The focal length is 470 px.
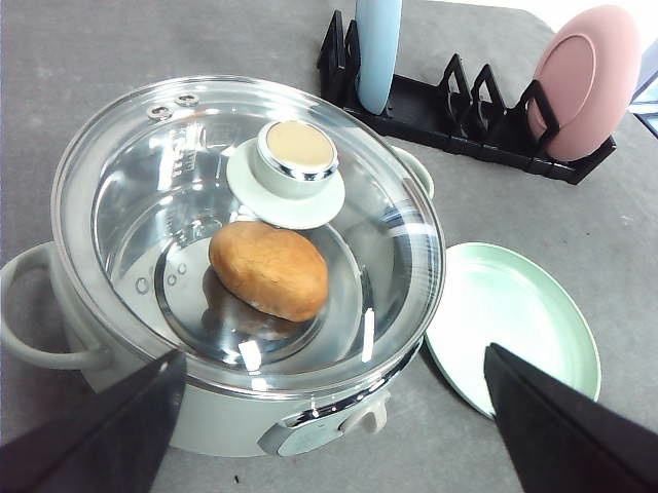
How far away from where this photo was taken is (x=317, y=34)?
2.337 ft

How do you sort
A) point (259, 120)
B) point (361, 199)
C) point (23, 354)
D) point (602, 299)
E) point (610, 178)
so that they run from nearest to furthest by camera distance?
1. point (23, 354)
2. point (259, 120)
3. point (361, 199)
4. point (602, 299)
5. point (610, 178)

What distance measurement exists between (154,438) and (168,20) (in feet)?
2.072

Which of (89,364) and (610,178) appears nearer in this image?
(89,364)

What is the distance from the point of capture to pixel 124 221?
32.7cm

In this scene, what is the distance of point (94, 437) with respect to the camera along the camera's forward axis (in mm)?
84

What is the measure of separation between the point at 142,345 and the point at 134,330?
0.011 meters

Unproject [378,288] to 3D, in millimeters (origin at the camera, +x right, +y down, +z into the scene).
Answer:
(30, 35, 379)

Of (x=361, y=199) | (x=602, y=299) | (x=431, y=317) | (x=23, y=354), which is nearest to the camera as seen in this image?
(x=23, y=354)

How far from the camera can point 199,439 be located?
28.0 centimetres

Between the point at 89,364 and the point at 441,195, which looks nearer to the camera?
the point at 89,364

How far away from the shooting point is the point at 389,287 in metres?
0.361

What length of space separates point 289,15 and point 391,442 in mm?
621

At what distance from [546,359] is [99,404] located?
489 mm

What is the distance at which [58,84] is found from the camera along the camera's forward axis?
0.485 m

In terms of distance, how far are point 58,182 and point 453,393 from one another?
0.360 meters

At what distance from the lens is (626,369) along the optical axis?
532 millimetres

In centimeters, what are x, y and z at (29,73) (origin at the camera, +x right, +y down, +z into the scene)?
(-32.1, -17.7, 48.0)

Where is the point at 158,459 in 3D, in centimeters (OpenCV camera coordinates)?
(-4.3, 5.0, 11.0)

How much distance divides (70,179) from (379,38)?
34.7cm

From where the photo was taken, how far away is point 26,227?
38.7 cm

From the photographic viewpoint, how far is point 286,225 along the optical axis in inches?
10.16

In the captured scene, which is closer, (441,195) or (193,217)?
(193,217)
